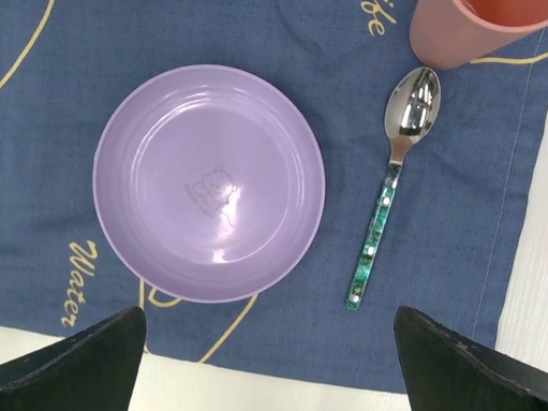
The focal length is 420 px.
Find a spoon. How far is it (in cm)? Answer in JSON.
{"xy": [411, 114], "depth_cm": 34.0}
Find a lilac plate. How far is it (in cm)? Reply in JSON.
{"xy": [208, 171], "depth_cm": 37.7}
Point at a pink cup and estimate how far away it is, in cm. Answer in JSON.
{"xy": [456, 28], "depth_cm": 26.2}
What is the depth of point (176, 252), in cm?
39.0
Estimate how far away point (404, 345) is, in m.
0.14
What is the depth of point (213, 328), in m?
0.40
